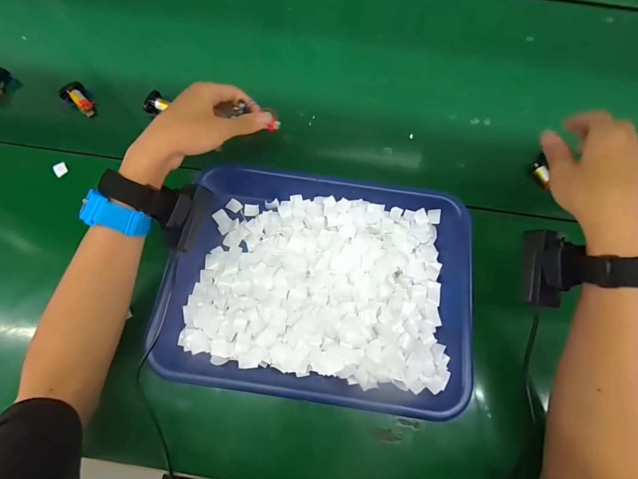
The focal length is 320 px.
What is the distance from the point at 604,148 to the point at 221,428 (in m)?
0.45

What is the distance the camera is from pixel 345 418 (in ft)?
1.17

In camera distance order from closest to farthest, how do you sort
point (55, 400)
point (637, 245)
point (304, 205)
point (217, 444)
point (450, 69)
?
point (637, 245) → point (55, 400) → point (217, 444) → point (304, 205) → point (450, 69)

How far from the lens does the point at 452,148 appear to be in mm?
565

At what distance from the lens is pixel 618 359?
10.35 inches

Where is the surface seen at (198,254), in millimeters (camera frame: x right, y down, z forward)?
(-141, 17, 381)

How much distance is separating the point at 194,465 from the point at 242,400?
7.3cm

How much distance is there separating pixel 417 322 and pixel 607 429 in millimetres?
172

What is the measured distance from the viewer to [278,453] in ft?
1.14

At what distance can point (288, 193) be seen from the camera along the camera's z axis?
0.42m

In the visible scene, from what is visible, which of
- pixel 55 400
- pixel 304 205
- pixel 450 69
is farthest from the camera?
pixel 450 69

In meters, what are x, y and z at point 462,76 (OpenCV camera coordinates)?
(0.239, -0.271, 0.541)

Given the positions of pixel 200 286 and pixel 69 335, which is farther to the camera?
pixel 200 286

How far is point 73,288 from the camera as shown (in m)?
0.29

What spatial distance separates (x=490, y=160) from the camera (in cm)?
53.1

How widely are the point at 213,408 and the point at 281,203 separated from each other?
247 millimetres

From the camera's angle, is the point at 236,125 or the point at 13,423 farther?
the point at 236,125

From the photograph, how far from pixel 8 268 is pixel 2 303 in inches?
1.77

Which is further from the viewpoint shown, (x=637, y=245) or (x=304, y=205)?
(x=304, y=205)

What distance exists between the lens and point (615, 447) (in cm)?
25.5

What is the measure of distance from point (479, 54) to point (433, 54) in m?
0.07

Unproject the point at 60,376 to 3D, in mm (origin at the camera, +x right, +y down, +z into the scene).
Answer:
(-223, 118, 280)

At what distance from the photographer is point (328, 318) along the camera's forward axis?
1.194 ft
